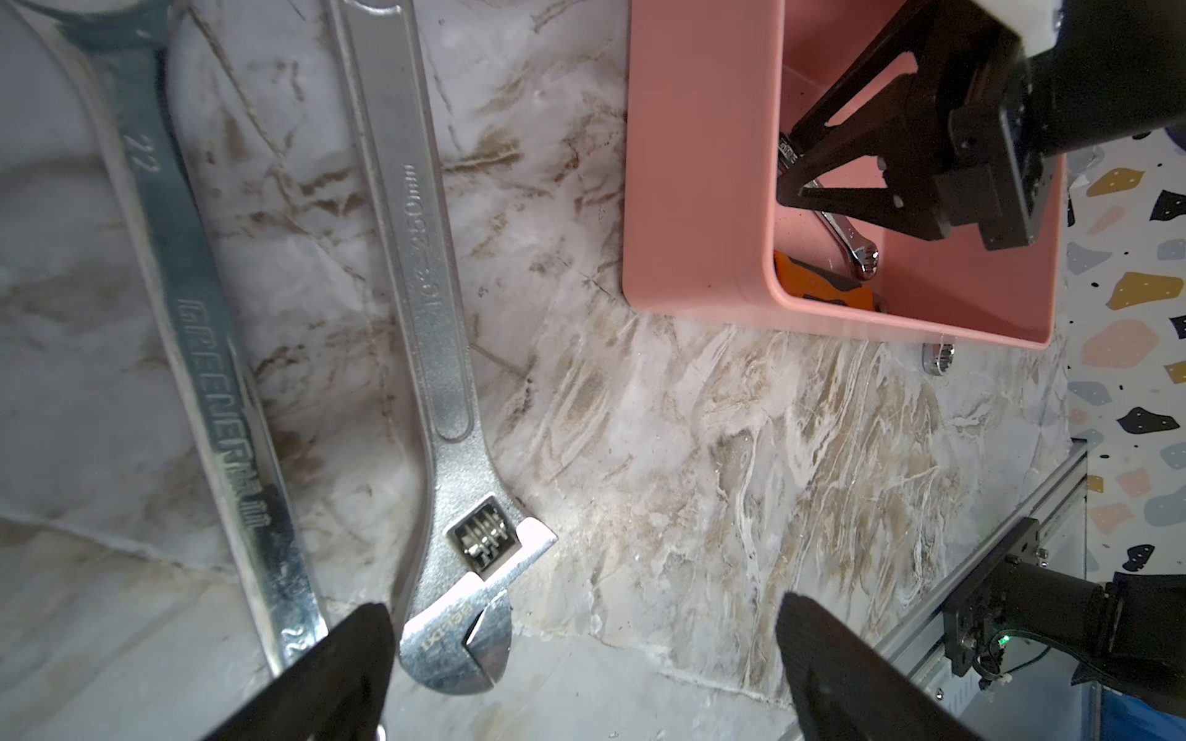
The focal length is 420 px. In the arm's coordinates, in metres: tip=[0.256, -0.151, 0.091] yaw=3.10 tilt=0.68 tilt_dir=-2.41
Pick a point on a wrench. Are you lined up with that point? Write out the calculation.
Wrench: pixel (483, 541)
Spot straight below the gripper: (496, 527)
Gap right in the image: about -0.005 m
Gap up in the image: about -0.004 m
Image right, in the arm's axes = (cos(yaw), sin(yaw)) = (cos(3.10), sin(3.10)) = (-0.999, 0.042)
Image up, in the arm's axes = (-sin(yaw), cos(yaw)) = (-0.042, -0.999)
Move = gap right * image right + gap up * image up = -0.005 * (-0.999, 0.042) + (-0.004) * (-0.042, -0.999) = (0.005, 0.004) m
Goal = tip + move = (0.256, -0.151) + (0.005, 0.004) = (0.261, -0.147) m
Length of the move = sqrt(0.005^2 + 0.004^2) = 0.006 m
Lined up (within 0.02 m)? 0.006 < 0.02, so yes
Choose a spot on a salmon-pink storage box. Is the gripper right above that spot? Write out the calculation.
Salmon-pink storage box: pixel (731, 65)
Spot straight below the gripper: (496, 527)
Gap right in the image: about 0.055 m
Gap up in the image: about 0.140 m
Image right, in the arm's axes = (cos(yaw), sin(yaw)) = (cos(3.10), sin(3.10)) = (-0.999, 0.042)
Image up, in the arm's axes = (-sin(yaw), cos(yaw)) = (-0.042, -0.999)
Move = gap right * image right + gap up * image up = 0.055 * (-0.999, 0.042) + 0.140 * (-0.042, -0.999) = (-0.061, -0.138) m
Goal = tip + move = (0.256, -0.151) + (-0.061, -0.138) = (0.195, -0.289) m
Length of the move = sqrt((-0.061)^2 + (-0.138)^2) = 0.151 m
Lined up (within 0.02 m)? 0.151 >= 0.02, so no
